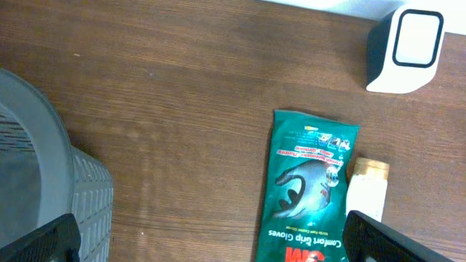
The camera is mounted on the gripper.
Tell me: which way should the gripper move sideways to line up with the packet, left or right?
Right
To get the packet onto the basket @ (24, 178), is the required image direction down or up?
Up
Without moving the gripper, would the basket @ (24, 178) need to be moved left to get in line with it? Reply YES or NO.
NO
